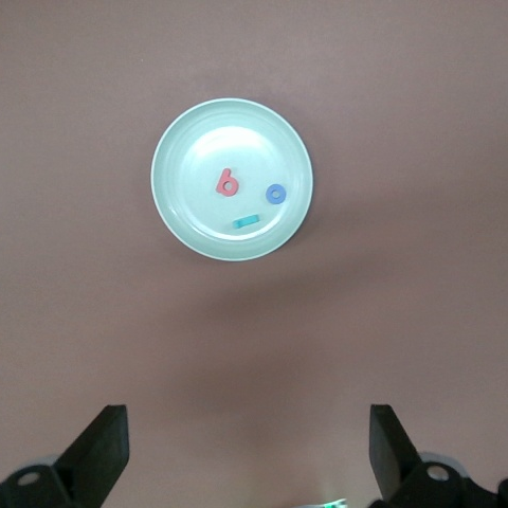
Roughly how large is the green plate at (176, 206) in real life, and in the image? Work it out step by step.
Actual size: about 19.7 cm
Edges: (173, 121), (289, 237)
Apparent size = sqrt((289 - 173)^2 + (237 - 121)^2) = 164 px
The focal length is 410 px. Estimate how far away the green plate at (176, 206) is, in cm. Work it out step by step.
Depth = focal length * actual size / apparent size = 410 * 19.7 / 164 = 49.2 cm
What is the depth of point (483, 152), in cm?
52.1
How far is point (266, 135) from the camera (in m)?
0.504
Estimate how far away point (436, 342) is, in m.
0.588
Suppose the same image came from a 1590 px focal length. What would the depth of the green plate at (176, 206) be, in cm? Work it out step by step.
Depth = focal length * actual size / apparent size = 1590 * 19.7 / 164 = 191.0 cm
